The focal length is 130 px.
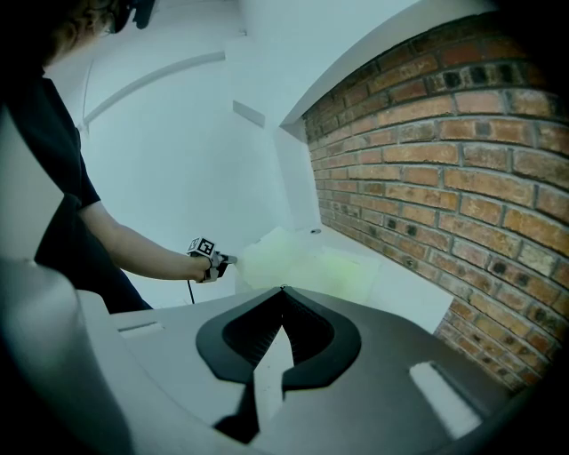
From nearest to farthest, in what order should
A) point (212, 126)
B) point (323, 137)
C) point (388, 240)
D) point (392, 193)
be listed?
1. point (392, 193)
2. point (388, 240)
3. point (323, 137)
4. point (212, 126)

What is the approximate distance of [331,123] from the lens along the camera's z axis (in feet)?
1.672

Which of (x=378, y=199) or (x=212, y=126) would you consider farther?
(x=212, y=126)

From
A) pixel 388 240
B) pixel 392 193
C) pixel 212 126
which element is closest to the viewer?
pixel 392 193

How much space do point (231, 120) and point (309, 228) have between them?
0.883 m

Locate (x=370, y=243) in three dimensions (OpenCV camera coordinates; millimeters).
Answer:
(377, 92, 540)

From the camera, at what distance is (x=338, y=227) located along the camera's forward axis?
2.436ft

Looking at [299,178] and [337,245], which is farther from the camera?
[299,178]

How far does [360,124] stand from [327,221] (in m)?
0.573

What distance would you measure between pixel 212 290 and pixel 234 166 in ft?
2.522

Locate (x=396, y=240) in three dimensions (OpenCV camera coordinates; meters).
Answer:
(0.403, 0.062, 0.404)

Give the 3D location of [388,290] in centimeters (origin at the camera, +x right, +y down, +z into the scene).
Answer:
(33.7, 21.9, 34.9)

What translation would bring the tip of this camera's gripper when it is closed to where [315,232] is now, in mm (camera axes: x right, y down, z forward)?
(189, 4, 718)

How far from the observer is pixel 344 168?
1.804 feet

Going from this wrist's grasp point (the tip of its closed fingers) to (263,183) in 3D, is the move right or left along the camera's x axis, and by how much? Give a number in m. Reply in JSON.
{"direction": "left", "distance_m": 0.144}

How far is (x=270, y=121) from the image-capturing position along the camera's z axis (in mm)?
656

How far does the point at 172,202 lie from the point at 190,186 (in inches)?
6.88

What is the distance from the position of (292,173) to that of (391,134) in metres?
0.565

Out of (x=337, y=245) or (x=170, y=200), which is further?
(x=170, y=200)

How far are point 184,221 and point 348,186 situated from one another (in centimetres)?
101.3

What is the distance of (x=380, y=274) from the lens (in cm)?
41.7

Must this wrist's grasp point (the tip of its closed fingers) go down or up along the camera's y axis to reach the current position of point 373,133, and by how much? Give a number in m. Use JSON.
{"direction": "up", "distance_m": 0.355}

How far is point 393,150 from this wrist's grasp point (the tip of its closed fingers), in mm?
486

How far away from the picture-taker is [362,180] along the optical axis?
48.3 cm

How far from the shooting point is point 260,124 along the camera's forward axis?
747mm

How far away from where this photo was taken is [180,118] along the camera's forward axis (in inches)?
23.31

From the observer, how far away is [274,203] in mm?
938
